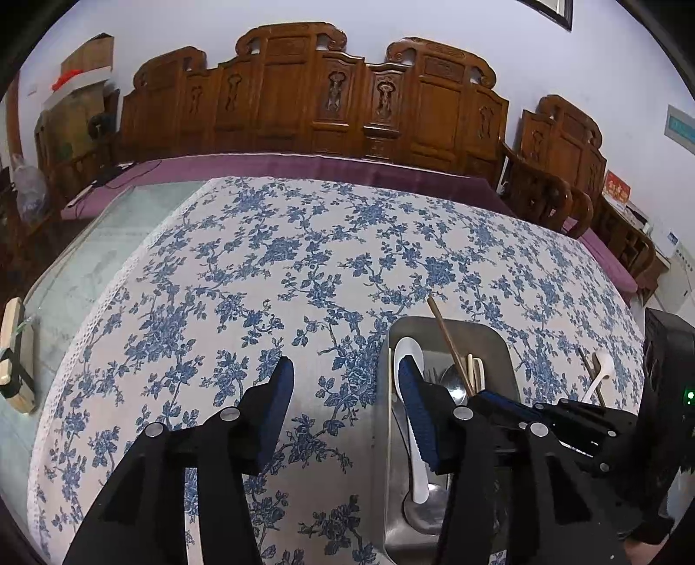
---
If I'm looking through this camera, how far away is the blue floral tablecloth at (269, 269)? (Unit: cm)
33.7 cm
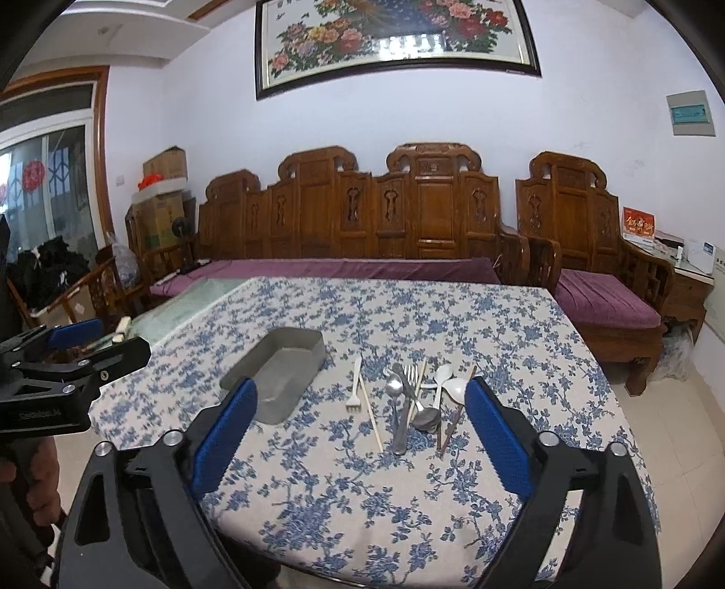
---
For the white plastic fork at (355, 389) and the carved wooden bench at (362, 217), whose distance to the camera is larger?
The carved wooden bench
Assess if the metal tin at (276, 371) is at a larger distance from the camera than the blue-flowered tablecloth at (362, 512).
Yes
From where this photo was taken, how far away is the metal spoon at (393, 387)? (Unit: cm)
45.1 cm
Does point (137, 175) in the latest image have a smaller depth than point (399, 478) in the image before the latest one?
No
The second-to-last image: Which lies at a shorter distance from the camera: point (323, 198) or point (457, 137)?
Point (323, 198)
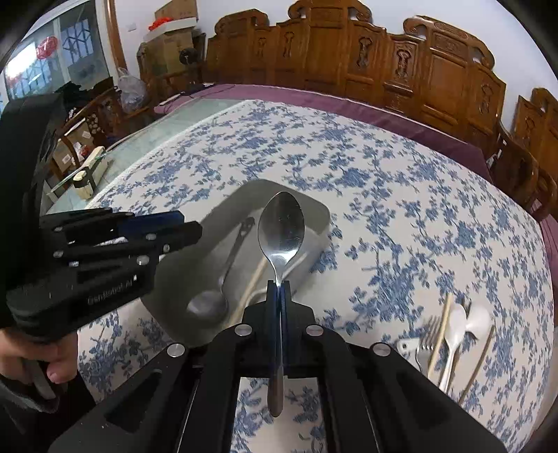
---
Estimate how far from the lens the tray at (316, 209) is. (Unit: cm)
25.1 cm
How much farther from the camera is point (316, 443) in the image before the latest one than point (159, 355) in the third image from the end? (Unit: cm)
13.1 cm
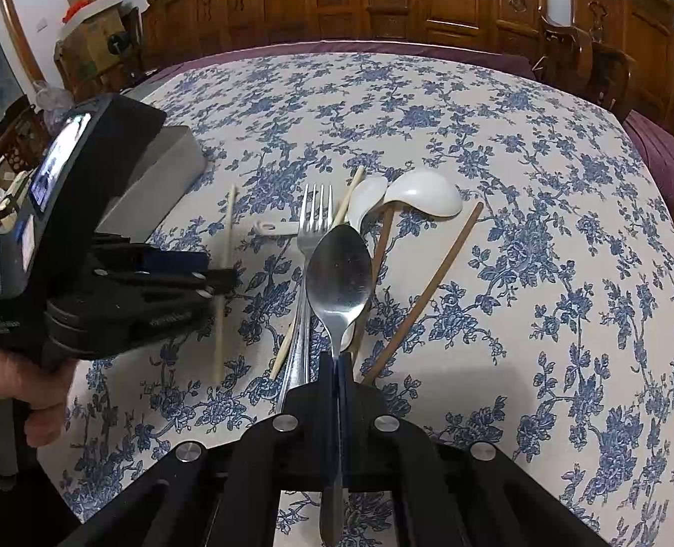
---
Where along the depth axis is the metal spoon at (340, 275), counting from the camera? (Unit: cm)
13.0 cm
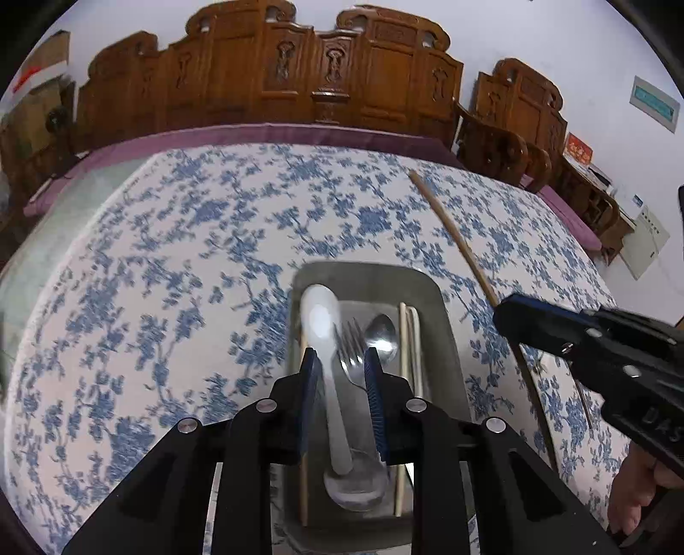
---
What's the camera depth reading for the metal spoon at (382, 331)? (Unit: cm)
21.9 cm
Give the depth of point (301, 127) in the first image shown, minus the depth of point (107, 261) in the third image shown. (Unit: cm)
91.8 cm
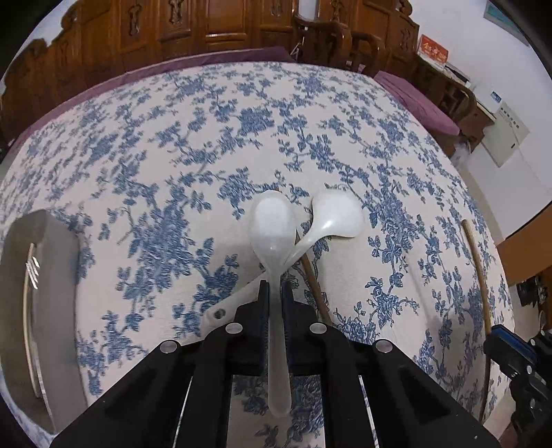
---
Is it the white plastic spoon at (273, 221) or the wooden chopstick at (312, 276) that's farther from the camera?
The wooden chopstick
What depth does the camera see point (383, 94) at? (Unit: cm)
37.8 cm
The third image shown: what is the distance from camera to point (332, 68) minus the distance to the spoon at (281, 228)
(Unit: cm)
78.5 cm
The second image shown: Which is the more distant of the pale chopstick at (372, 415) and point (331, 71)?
Point (331, 71)
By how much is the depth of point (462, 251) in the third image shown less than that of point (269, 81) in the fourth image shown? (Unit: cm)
22.1 cm
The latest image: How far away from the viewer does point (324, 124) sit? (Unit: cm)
26.4 cm
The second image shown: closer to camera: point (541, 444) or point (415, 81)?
Point (541, 444)
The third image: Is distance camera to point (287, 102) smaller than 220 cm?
Yes
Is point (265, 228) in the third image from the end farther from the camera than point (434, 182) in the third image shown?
No
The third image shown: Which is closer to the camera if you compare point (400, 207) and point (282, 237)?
Point (282, 237)
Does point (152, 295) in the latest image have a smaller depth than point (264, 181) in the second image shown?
Yes
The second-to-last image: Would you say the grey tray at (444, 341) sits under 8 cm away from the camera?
No
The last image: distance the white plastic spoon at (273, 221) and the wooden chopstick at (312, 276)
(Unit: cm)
5.8 cm
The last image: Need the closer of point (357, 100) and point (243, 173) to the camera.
Point (243, 173)
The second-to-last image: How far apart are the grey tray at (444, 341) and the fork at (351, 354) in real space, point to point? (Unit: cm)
7.8 cm
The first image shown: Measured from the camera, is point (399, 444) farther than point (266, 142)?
No
